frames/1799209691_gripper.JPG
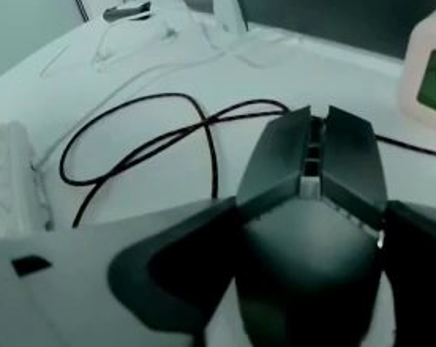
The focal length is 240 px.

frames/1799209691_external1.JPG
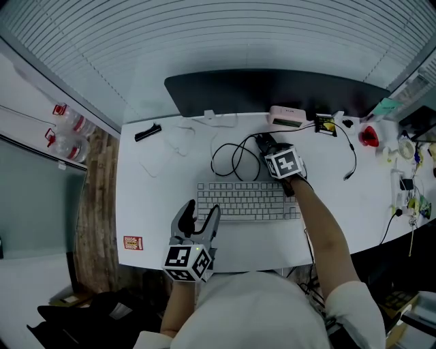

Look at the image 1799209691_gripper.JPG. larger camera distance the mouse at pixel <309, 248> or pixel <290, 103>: pixel <290, 103>
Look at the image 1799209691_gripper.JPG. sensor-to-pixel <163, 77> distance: 241 millimetres
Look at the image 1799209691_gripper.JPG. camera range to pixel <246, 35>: 245 millimetres
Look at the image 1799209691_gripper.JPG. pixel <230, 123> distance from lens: 179 millimetres
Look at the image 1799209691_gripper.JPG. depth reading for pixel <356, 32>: 150 millimetres
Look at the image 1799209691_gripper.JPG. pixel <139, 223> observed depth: 100 millimetres
